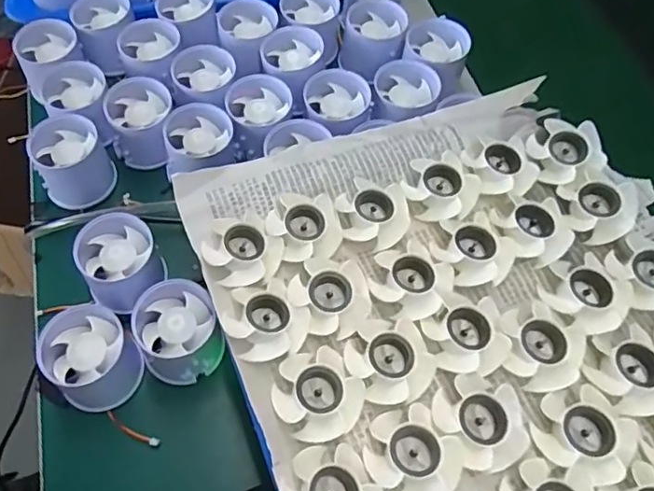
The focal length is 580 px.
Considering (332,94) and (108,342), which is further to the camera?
(332,94)

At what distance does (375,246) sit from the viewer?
33.8 centimetres

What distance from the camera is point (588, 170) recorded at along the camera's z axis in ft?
1.163

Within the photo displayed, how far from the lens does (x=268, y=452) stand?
276 mm

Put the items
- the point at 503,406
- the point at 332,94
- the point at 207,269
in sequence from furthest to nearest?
the point at 332,94
the point at 207,269
the point at 503,406

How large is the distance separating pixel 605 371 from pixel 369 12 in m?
0.343

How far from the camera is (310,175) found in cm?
35.6

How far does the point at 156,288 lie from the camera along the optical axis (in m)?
0.359

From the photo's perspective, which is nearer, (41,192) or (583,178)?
(583,178)

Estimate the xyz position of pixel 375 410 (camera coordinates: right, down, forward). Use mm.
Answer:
(23, 82, 295)

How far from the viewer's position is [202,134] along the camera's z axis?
43.2 centimetres

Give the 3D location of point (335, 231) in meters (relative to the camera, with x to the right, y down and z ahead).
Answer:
(0.004, -0.008, 0.333)

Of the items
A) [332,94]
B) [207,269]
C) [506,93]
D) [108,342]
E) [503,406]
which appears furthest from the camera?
[332,94]

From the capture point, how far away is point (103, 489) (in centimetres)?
36.5

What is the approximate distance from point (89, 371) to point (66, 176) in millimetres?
165

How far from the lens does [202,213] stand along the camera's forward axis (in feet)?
1.110

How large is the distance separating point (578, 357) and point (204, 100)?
30.8 centimetres

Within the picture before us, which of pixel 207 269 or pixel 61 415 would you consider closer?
pixel 207 269

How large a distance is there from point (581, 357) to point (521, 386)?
0.112 ft

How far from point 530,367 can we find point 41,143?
14.47 inches

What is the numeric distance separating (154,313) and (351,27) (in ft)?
0.966

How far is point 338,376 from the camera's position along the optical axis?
0.288 metres

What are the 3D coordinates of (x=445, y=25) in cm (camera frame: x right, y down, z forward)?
(9.7, -18.2, 48.0)
